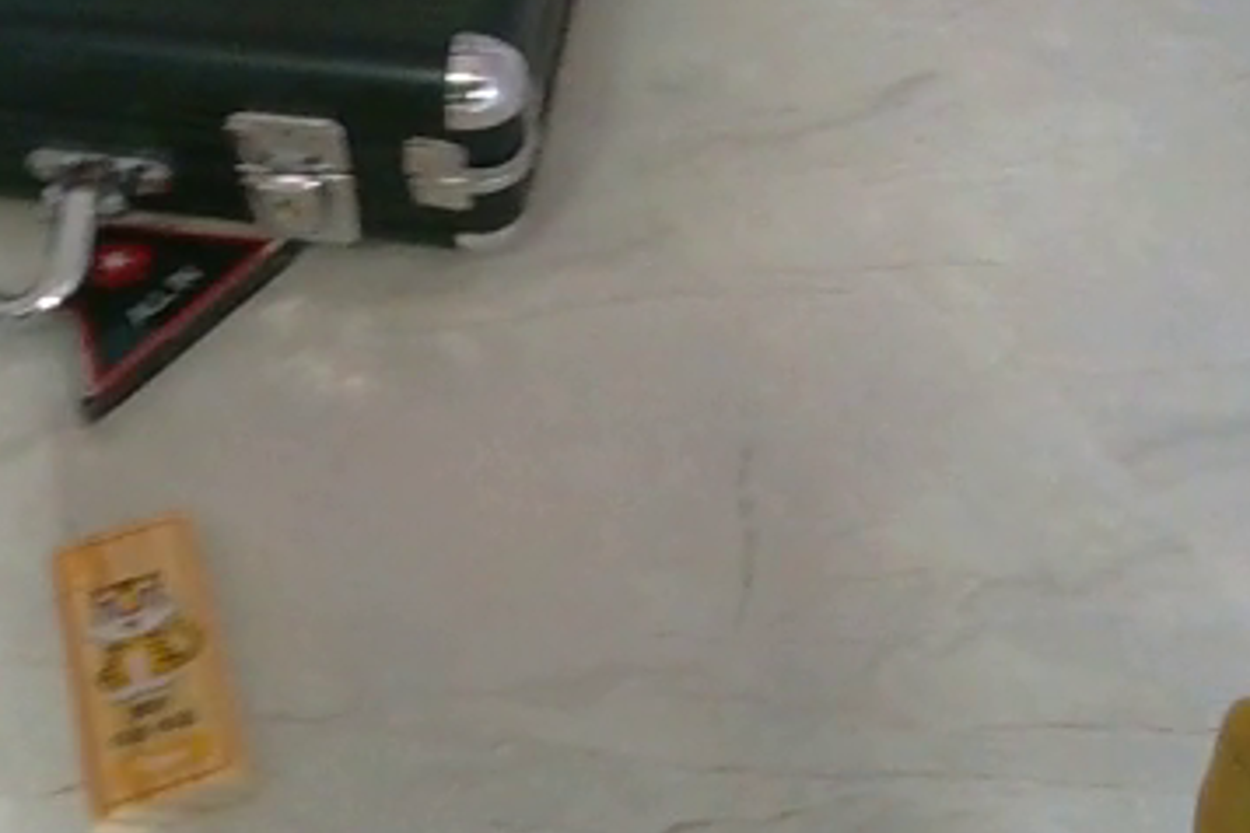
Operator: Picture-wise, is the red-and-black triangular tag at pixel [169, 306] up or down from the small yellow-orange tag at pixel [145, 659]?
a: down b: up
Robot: b
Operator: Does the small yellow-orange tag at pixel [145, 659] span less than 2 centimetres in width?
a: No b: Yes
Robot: a
